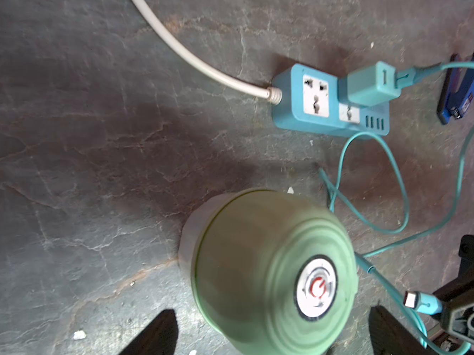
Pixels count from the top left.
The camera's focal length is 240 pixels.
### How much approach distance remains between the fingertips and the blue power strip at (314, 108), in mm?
around 173 millimetres

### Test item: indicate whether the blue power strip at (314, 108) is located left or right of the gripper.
right

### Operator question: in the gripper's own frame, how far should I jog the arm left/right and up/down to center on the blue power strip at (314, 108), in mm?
40 millimetres to the right / 45 millimetres up

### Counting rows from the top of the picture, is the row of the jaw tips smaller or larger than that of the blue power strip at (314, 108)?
larger

